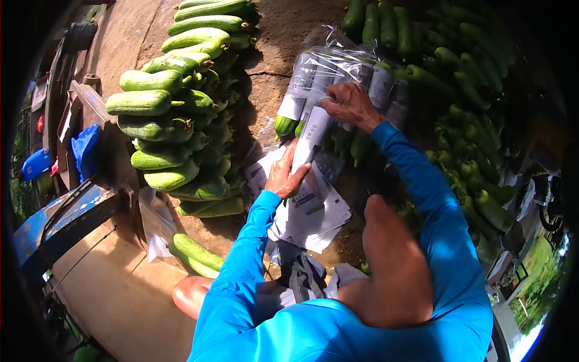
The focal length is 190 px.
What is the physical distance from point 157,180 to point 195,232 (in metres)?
0.393

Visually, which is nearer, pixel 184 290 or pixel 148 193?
pixel 184 290

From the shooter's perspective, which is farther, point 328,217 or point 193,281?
point 328,217

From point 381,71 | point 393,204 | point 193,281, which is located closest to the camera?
point 381,71

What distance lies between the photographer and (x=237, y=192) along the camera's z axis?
0.538 metres

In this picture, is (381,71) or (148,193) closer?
(381,71)

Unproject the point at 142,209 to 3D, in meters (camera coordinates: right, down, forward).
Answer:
(-0.701, 0.095, 0.646)

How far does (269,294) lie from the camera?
47.8 centimetres

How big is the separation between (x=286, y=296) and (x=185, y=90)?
0.581m

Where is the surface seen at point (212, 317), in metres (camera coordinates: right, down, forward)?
(-0.141, 0.222, 0.241)

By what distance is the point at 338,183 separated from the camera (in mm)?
584

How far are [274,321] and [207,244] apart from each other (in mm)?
584

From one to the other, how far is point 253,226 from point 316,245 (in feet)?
1.146

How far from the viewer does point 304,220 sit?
0.623 meters

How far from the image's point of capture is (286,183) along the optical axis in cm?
41.4

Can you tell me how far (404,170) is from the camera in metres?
0.287

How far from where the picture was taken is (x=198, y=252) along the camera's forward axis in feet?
2.123

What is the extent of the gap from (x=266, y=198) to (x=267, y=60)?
0.422 meters

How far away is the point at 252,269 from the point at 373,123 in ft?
1.265

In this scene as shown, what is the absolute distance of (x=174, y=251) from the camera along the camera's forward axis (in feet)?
2.278

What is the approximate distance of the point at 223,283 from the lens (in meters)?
0.312

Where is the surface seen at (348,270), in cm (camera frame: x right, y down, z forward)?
(16.0, 23.6, 48.2)

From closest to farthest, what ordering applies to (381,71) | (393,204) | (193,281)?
(381,71)
(193,281)
(393,204)
